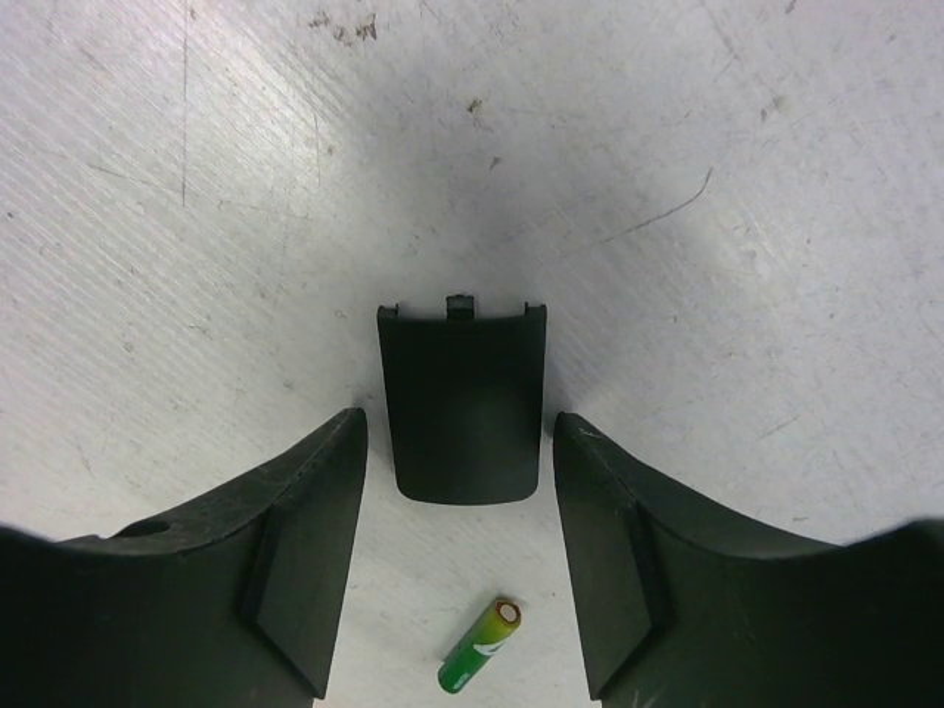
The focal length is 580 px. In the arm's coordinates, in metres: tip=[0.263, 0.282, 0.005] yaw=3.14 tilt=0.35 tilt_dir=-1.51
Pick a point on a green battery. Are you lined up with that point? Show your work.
Green battery: pixel (499, 620)
Going straight down, the gripper lands at: (457, 425)
Error right in the picture ≈ 0.012 m
Error up in the picture ≈ -0.073 m
Picture right, in the arm's axes = (cos(yaw), sin(yaw)) = (cos(3.14), sin(3.14)) = (-1.000, 0.002)
Picture up, in the arm's axes = (-sin(yaw), cos(yaw)) = (-0.002, -1.000)
Move = error right * picture right + error up * picture up = 0.012 * (-1.000, 0.002) + (-0.073) * (-0.002, -1.000) = (-0.012, 0.073) m
New position = tip + move = (0.263, 0.282) + (-0.012, 0.073) = (0.251, 0.355) m
Length of the move = sqrt((-0.012)^2 + 0.073^2) = 0.074 m
Lined up (within 0.02 m)? 0.074 >= 0.02, so no
